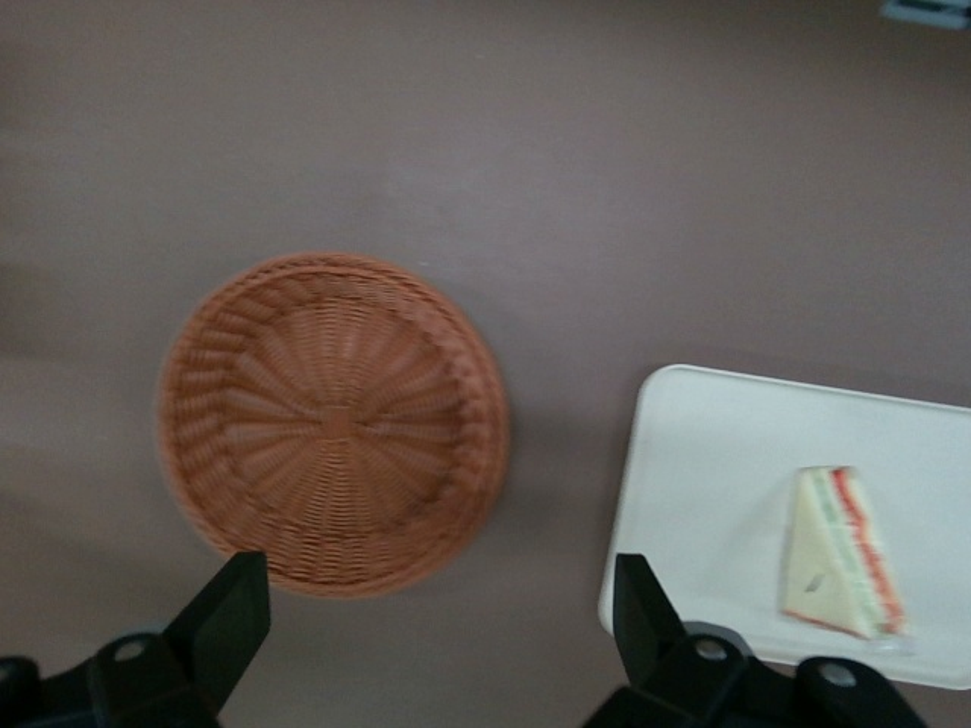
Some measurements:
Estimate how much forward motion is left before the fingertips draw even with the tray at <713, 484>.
It's 35.8 centimetres.
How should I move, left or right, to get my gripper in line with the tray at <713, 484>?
Easy: right.
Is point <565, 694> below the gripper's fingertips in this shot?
Yes.
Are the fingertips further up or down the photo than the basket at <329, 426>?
The fingertips are further down in the photo.
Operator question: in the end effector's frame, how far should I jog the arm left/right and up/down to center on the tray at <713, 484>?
It's 21.9 centimetres right and 11.1 centimetres down.
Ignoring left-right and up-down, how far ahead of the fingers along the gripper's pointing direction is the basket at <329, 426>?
Something like 35.6 centimetres.
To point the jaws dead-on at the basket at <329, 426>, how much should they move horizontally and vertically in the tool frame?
Move 12.8 centimetres left and 5.6 centimetres down.
